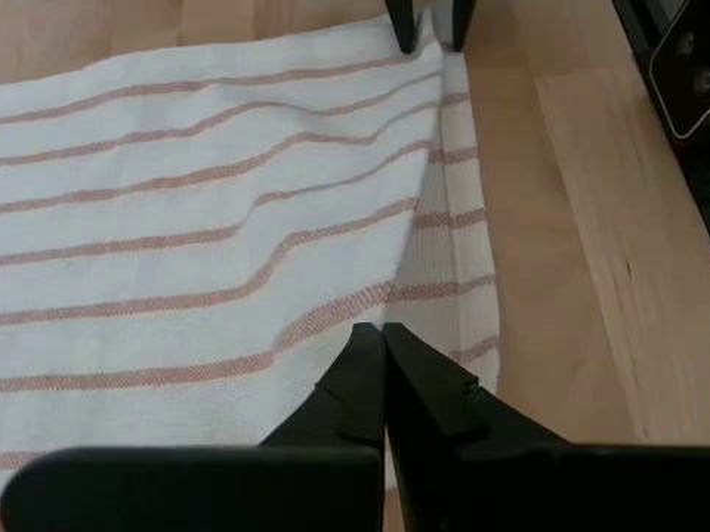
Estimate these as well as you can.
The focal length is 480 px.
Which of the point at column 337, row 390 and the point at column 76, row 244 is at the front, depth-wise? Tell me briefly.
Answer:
The point at column 337, row 390, it seems.
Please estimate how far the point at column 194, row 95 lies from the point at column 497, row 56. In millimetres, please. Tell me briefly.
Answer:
Approximately 159 mm.
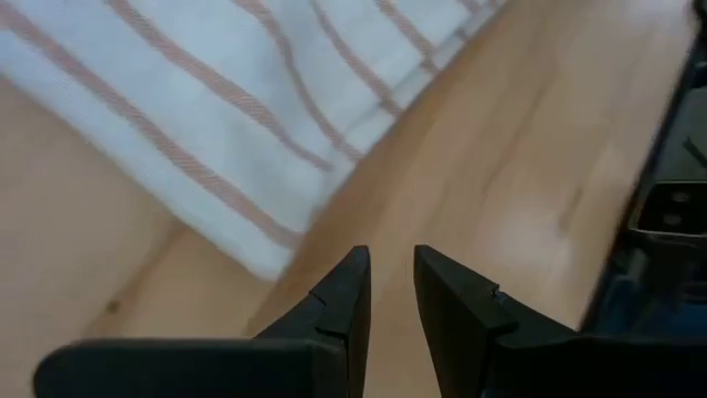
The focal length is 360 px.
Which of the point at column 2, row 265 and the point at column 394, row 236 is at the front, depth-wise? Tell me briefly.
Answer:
The point at column 2, row 265, it seems.
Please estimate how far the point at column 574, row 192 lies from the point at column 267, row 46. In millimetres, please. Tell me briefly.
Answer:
Approximately 209 mm.
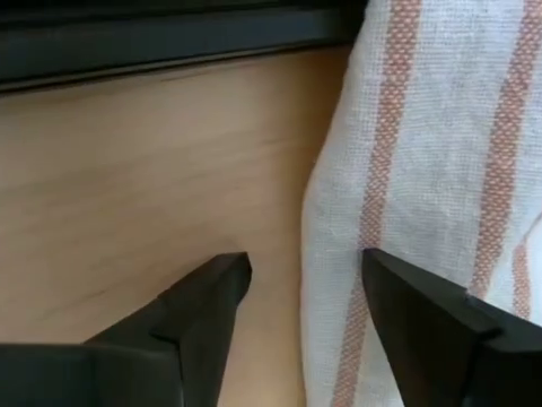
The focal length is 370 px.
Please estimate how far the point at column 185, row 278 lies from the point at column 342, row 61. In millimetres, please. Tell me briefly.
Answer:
Approximately 74 mm.
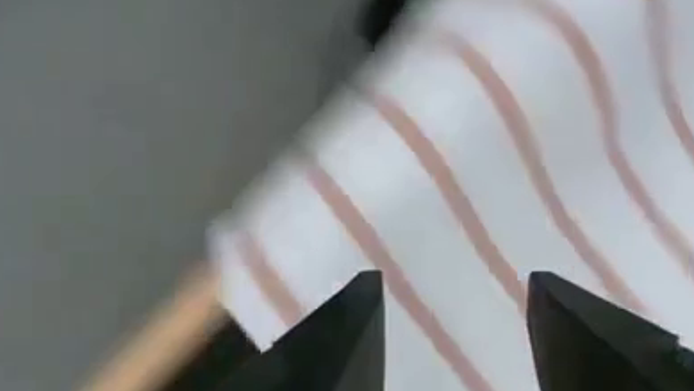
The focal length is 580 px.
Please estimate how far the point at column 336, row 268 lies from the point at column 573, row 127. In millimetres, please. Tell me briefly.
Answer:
Approximately 106 mm.
